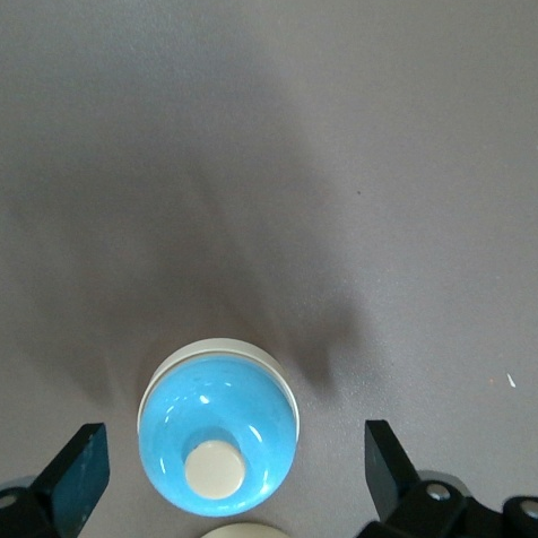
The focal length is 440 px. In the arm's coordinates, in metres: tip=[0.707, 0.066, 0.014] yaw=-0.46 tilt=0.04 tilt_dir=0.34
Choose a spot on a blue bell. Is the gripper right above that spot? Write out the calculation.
Blue bell: at (218, 426)
Where the gripper would land: (236, 428)
Offset right in the picture ≈ -0.005 m
Offset up in the picture ≈ 0.010 m
Picture right, in the arm's axes = (cos(yaw), sin(yaw)) = (cos(-0.46), sin(-0.46)) = (0.896, -0.444)
Picture up, in the arm's axes = (-sin(yaw), cos(yaw)) = (0.444, 0.896)
Move = offset right × picture right + offset up × picture up = -0.005 × (0.896, -0.444) + 0.010 × (0.444, 0.896) = (0.000, 0.011) m
Target = tip + move = (0.707, 0.066) + (0.000, 0.011) = (0.707, 0.077) m
Distance to move = √(0.000² + 0.011²) = 0.011 m
Lined up (within 0.02 m)? 0.011 < 0.02, so yes
